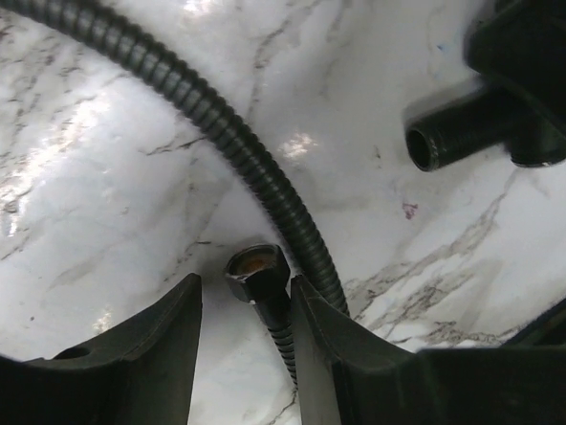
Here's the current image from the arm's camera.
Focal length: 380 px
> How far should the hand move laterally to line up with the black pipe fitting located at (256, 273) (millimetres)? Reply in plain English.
Roughly 4 millimetres to the right for the black pipe fitting located at (256, 273).
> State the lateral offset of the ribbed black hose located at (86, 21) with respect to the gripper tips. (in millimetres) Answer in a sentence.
My estimate is 46 millimetres to the left.
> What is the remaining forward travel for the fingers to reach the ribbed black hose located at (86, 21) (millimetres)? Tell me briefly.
Looks like 38 millimetres.
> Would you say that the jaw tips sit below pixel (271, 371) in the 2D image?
No.
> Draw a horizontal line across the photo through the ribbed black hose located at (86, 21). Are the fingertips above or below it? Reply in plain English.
The fingertips appear below the ribbed black hose located at (86, 21) in the photo.
